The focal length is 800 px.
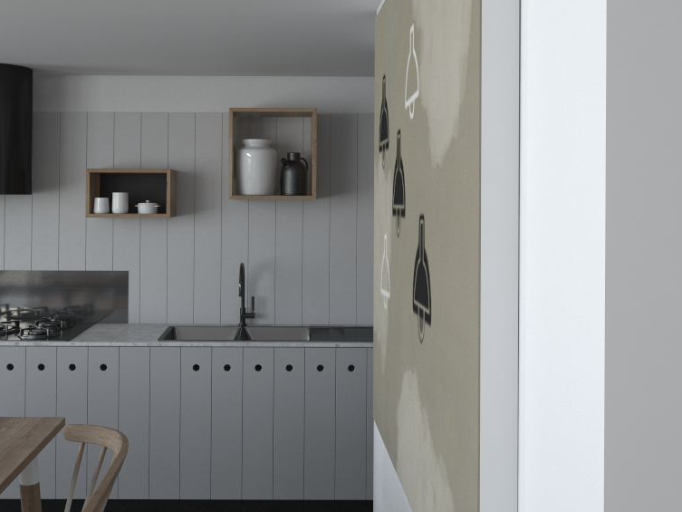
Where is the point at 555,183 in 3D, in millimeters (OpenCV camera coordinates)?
(269, -92, 1023)

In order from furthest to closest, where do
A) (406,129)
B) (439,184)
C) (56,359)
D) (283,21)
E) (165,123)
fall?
(165,123) → (56,359) → (283,21) → (406,129) → (439,184)

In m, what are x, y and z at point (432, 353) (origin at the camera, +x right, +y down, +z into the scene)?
(0.17, 0.18, 1.53)

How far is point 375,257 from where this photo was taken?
2.43m

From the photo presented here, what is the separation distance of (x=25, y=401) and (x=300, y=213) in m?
1.74

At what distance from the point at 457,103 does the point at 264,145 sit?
10.00 ft

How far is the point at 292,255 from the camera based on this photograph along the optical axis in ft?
14.8

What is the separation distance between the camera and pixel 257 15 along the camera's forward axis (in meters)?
2.94

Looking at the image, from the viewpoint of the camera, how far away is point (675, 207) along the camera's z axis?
0.88 meters

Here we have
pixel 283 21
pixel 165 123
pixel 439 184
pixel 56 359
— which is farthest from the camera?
pixel 165 123

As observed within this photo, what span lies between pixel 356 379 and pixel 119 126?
1.91 metres

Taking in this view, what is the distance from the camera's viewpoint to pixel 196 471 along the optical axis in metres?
4.00

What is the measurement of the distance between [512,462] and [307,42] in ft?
8.55

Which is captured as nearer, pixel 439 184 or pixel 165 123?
pixel 439 184

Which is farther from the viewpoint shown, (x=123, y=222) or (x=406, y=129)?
(x=123, y=222)

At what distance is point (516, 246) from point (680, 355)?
1.08 feet

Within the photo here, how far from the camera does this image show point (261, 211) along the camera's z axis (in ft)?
14.7

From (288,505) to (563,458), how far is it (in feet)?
10.6

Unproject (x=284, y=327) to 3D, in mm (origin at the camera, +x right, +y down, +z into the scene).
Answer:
(-309, 392, 4441)

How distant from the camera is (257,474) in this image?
4020 millimetres

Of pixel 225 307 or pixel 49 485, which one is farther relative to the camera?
pixel 225 307

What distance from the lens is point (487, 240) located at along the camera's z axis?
1.17 metres

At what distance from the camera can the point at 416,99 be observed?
5.55 ft
